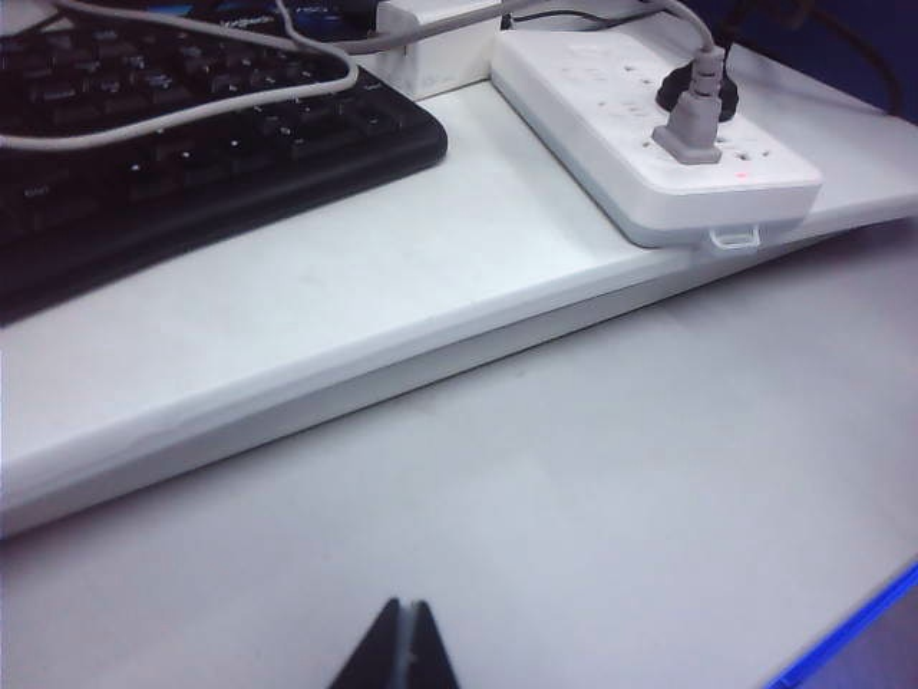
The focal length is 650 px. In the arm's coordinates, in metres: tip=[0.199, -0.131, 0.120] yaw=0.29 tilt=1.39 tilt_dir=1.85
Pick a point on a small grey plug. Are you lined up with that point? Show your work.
Small grey plug: pixel (692, 132)
Going straight down, the gripper lands: below the picture
Error right in the picture ~ 0.095 m
Error up in the picture ~ 0.209 m
Picture right, in the arm's axes = (cos(yaw), sin(yaw)) = (cos(0.29), sin(0.29)) = (0.958, 0.286)
Picture up, in the arm's axes = (-sin(yaw), cos(yaw)) = (-0.286, 0.958)
Move = error right * picture right + error up * picture up = 0.095 * (0.958, 0.286) + 0.209 * (-0.286, 0.958) = (0.031, 0.227) m
New position = tip + move = (0.199, -0.131) + (0.031, 0.227) = (0.230, 0.096) m
Length of the move = sqrt(0.031**2 + 0.227**2) = 0.229 m
Lined up (within 0.02 m)? 0.229 >= 0.02, so no
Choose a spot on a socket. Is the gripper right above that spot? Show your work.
Socket: pixel (646, 137)
Going straight down, the gripper lands: below the picture
Error right in the picture ~ 0.081 m
Error up in the picture ~ 0.223 m
Picture right, in the arm's axes = (cos(yaw), sin(yaw)) = (cos(0.29), sin(0.29)) = (0.958, 0.286)
Picture up, in the arm's axes = (-sin(yaw), cos(yaw)) = (-0.286, 0.958)
Move = error right * picture right + error up * picture up = 0.081 * (0.958, 0.286) + 0.223 * (-0.286, 0.958) = (0.014, 0.237) m
New position = tip + move = (0.199, -0.131) + (0.014, 0.237) = (0.213, 0.106) m
Length of the move = sqrt(0.014**2 + 0.237**2) = 0.237 m
Lined up (within 0.02 m)? 0.237 >= 0.02, so no
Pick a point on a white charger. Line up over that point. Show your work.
White charger: pixel (429, 43)
Going straight down, the gripper lands: below the picture
Error right in the picture ~ -0.018 m
Error up in the picture ~ 0.317 m
Picture right, in the arm's axes = (cos(yaw), sin(yaw)) = (cos(0.29), sin(0.29)) = (0.958, 0.286)
Picture up, in the arm's axes = (-sin(yaw), cos(yaw)) = (-0.286, 0.958)
Move = error right * picture right + error up * picture up = -0.018 * (0.958, 0.286) + 0.317 * (-0.286, 0.958) = (-0.108, 0.299) m
New position = tip + move = (0.199, -0.131) + (-0.108, 0.299) = (0.091, 0.168) m
Length of the move = sqrt((-0.108)**2 + 0.299**2) = 0.318 m
Lined up already (within 0.02 m)? 0.318 >= 0.02, so no
